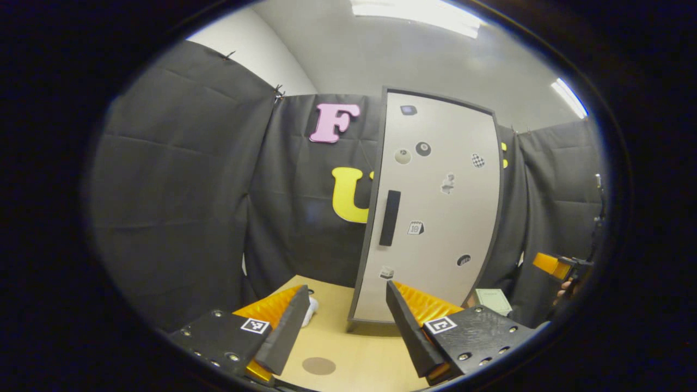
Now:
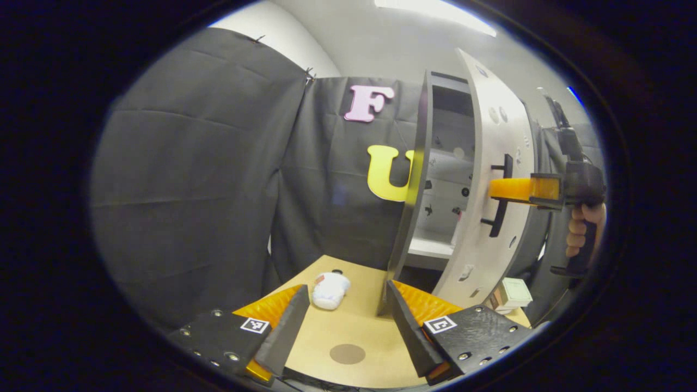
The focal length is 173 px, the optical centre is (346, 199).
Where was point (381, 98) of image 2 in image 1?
[346, 117]
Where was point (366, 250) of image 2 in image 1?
[335, 269]
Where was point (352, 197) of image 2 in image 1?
[318, 221]
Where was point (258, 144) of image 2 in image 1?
[226, 169]
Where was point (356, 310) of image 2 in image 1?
[326, 326]
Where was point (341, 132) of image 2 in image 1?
[306, 154]
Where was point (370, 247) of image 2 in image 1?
[339, 267]
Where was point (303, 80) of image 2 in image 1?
[272, 99]
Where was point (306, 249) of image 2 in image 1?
[279, 269]
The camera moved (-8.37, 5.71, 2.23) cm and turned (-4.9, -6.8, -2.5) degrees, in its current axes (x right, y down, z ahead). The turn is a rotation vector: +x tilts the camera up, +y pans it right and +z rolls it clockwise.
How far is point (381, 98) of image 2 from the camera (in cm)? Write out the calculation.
Same point in image 1: (346, 117)
Lens distortion: too large to triangulate
Depth ≈ 95.0 cm
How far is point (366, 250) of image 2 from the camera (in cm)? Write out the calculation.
Same point in image 1: (335, 269)
Lens distortion: too large to triangulate
Depth ≈ 100.6 cm
